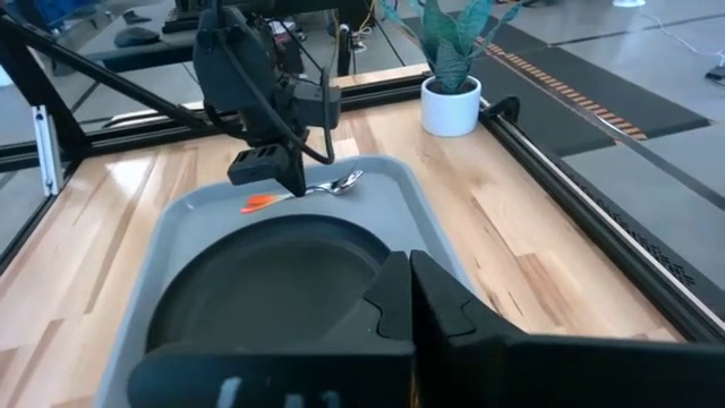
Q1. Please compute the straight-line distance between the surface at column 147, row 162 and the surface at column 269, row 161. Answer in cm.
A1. Roughly 42.1 centimetres

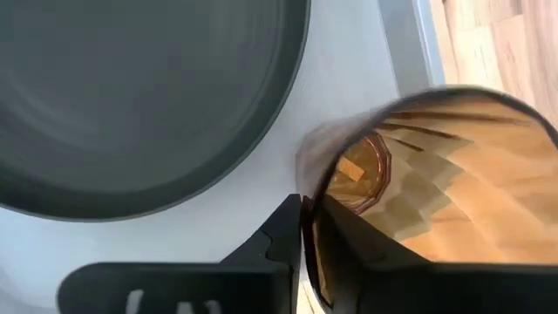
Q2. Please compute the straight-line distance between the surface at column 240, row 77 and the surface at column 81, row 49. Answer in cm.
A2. Roughly 9.7 centimetres

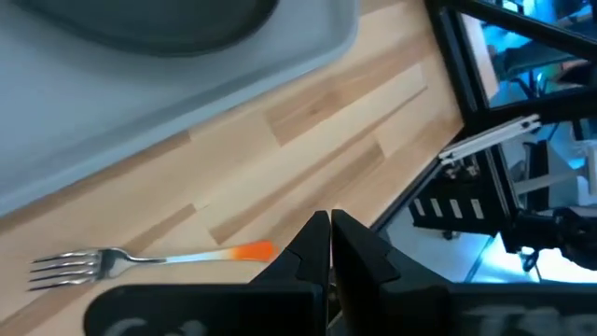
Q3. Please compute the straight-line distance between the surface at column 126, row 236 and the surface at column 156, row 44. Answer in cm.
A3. Roughly 14.0 centimetres

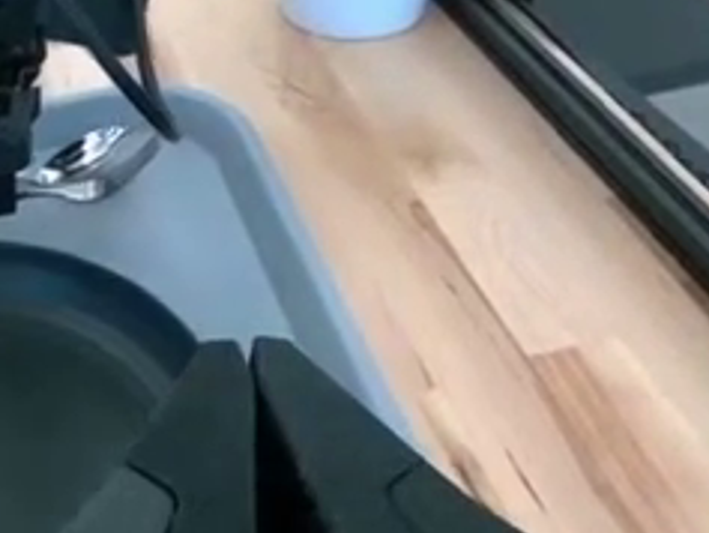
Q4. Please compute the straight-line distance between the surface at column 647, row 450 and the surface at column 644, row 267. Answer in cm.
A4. Roughly 10.8 centimetres

